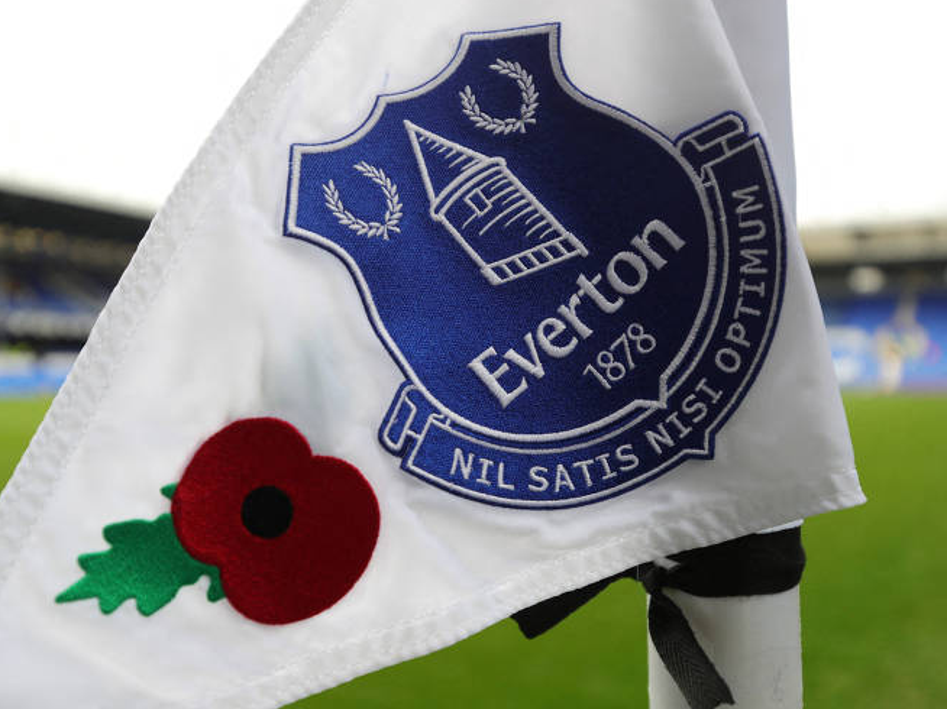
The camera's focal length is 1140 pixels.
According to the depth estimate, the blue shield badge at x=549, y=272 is 0.376 meters from the camera.
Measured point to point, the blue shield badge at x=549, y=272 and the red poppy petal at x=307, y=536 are 0.116 meters apart.
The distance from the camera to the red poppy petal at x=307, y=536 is 0.348 meters.
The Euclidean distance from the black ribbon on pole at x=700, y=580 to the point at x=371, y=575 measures 0.117 meters.
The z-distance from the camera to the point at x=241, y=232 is 0.347 meters.
